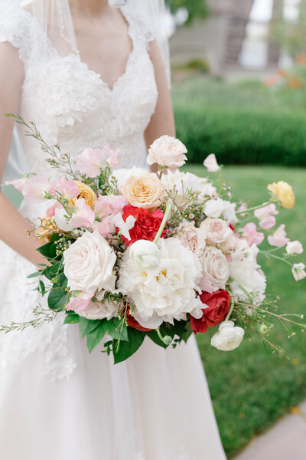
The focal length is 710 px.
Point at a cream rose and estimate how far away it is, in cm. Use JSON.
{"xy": [89, 264], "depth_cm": 109.5}
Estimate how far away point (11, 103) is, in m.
1.326
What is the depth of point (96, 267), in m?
1.089
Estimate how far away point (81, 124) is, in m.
1.409
